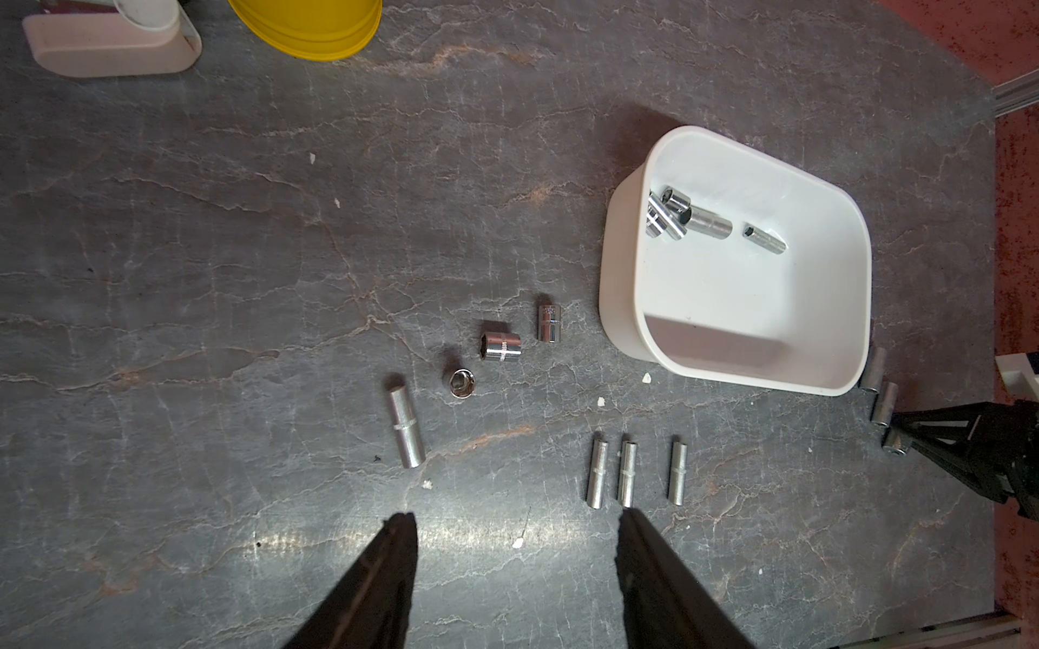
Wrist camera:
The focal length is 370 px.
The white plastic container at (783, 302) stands 7 cm high.
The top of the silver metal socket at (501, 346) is 2 cm above the tabletop.
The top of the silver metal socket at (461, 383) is 2 cm above the tabletop.
